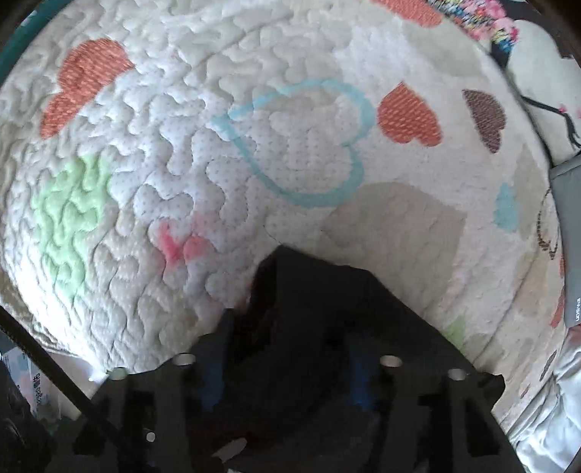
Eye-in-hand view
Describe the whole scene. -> A pale quilted cover printed with colorful hearts fills most of the view. Dark, crumpled fabric lies across the lower part, where the image is blurry. Along the right side there are a grey object, a thin dark cord and some pink patterned material near the top.
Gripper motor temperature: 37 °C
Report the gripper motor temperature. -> 37 °C
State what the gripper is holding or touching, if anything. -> Apparently dark fabric, though it's blurry
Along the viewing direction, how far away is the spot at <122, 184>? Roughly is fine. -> about 111 millimetres
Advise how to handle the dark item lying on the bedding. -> Pinch a raised fold of the fabric and lift it slowly so the cover underneath isn't pulled along.
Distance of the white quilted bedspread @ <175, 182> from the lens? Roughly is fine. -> about 118 millimetres
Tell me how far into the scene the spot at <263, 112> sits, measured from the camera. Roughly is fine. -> about 127 millimetres
